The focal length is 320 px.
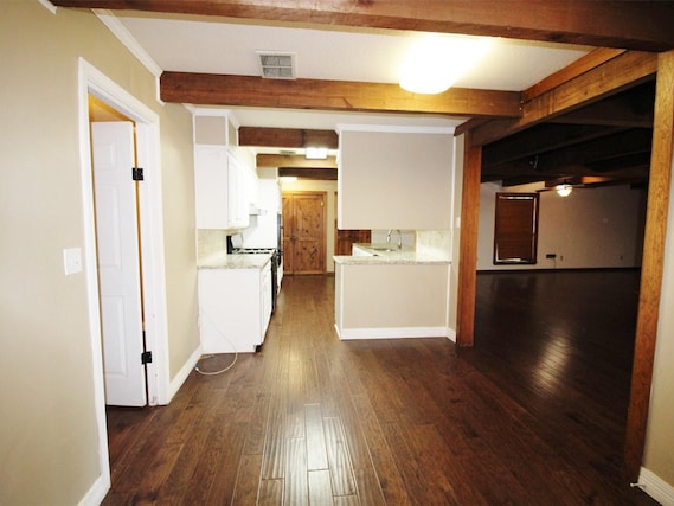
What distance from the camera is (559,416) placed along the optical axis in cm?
231

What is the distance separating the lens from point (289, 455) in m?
1.93

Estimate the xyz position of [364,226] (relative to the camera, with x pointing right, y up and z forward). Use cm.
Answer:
(32, 31, 382)

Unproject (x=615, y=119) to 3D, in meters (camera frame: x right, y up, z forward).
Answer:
(2.39, 1.15, 2.77)

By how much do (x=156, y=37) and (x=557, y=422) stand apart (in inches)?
142

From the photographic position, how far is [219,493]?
5.46 feet

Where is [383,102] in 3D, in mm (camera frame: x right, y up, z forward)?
(371, 1201, 2590)

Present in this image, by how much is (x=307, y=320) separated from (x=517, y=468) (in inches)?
122

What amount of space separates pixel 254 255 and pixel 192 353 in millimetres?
1721

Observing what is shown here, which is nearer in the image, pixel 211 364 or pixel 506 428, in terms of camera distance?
pixel 506 428

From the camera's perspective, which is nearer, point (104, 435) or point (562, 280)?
point (104, 435)

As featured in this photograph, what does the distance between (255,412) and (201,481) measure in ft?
2.08

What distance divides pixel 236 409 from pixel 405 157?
3077mm

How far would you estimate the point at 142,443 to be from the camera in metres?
2.04

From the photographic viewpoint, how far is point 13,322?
116 cm

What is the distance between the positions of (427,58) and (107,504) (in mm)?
2901

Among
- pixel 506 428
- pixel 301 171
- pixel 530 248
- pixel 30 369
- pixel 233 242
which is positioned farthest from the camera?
pixel 530 248

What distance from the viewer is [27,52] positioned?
4.02ft

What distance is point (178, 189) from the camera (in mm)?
2793

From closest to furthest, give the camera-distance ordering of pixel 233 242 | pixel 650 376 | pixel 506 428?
1. pixel 650 376
2. pixel 506 428
3. pixel 233 242

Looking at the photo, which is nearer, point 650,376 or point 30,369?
point 30,369

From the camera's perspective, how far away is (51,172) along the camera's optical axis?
1.34m

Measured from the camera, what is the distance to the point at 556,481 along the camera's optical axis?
1.73 meters
